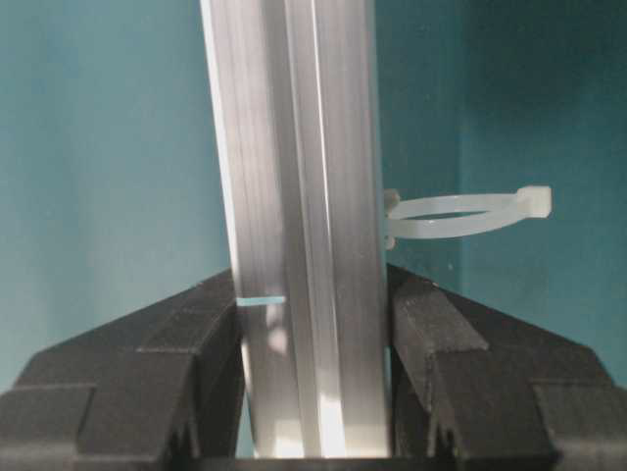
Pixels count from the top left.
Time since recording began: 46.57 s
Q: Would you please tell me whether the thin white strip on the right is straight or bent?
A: Bent into a loop
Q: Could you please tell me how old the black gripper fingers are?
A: I'm sorry, but I can't tell their age from the photo.
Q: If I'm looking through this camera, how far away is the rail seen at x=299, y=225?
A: That's 11.1 centimeters.
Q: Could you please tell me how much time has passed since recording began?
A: 46.57 s
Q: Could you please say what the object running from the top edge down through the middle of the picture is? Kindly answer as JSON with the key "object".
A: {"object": "silver metal bar"}
